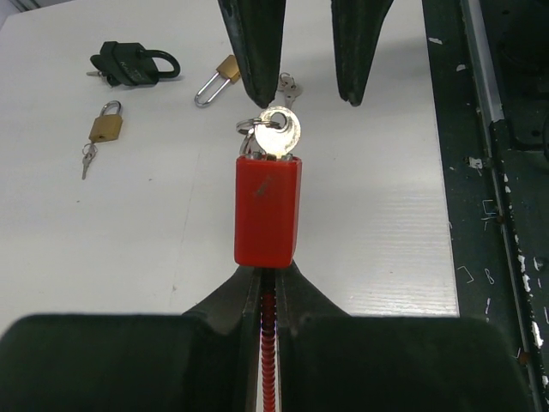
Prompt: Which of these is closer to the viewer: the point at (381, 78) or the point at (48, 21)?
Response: point at (381, 78)

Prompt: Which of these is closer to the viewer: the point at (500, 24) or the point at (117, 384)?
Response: point at (117, 384)

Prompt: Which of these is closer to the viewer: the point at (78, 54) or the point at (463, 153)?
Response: point at (463, 153)

